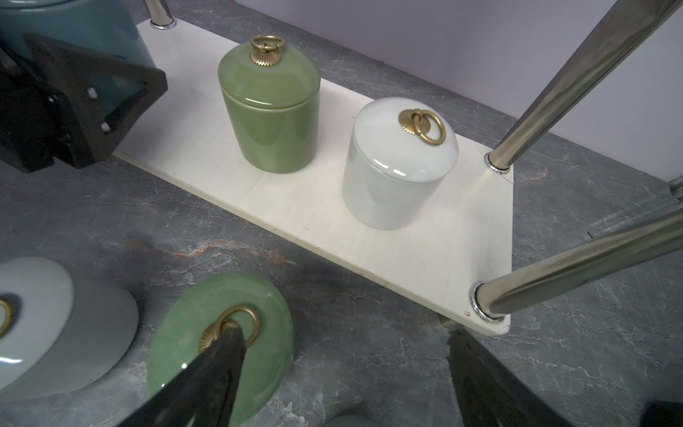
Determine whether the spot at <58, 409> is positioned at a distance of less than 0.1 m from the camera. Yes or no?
no
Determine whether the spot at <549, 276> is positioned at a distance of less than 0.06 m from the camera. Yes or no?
no
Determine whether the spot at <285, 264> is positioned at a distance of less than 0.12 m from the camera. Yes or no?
no
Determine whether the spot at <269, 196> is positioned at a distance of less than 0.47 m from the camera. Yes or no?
yes
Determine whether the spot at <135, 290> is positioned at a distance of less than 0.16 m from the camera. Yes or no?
no
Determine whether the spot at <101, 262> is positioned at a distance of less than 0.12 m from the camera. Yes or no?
no
